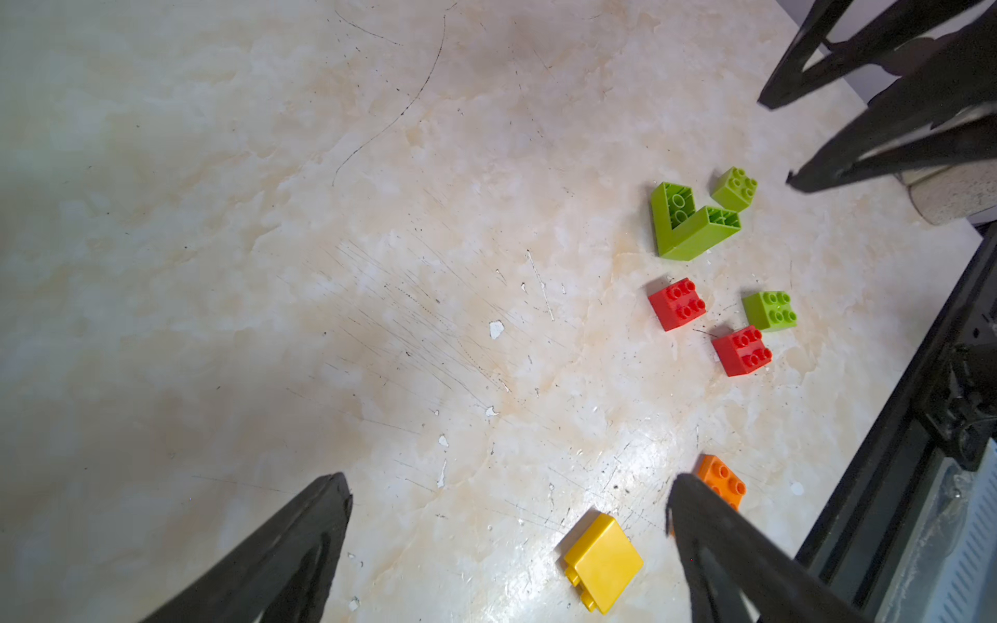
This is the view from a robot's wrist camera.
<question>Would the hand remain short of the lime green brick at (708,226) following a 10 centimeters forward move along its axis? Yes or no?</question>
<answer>Yes.</answer>
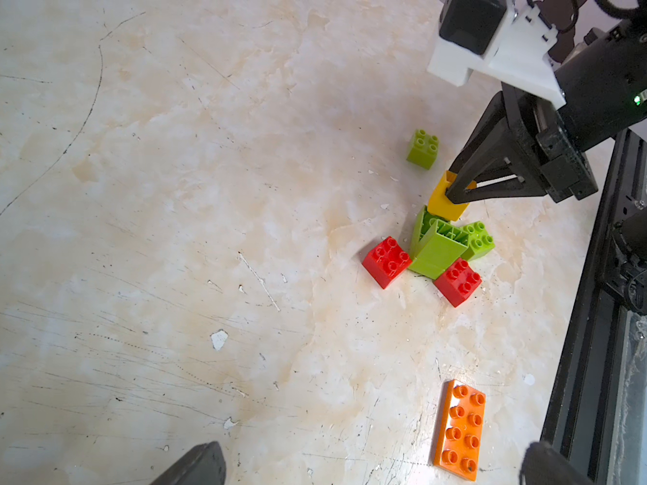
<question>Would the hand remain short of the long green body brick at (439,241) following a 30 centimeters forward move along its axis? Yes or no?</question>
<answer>No.</answer>
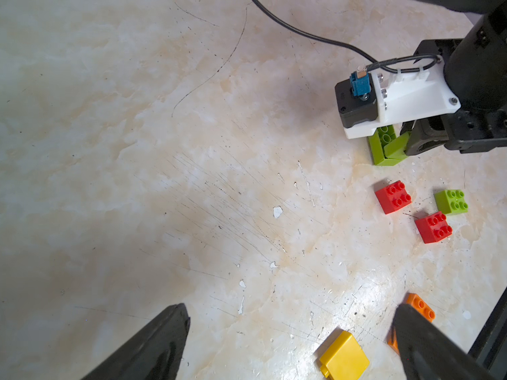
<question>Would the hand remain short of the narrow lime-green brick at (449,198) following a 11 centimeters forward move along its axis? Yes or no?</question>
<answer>Yes.</answer>
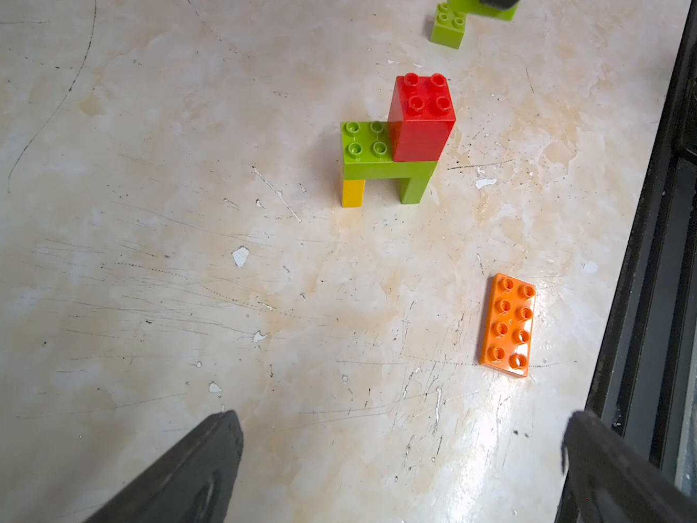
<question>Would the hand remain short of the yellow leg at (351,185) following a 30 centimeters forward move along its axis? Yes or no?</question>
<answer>No.</answer>
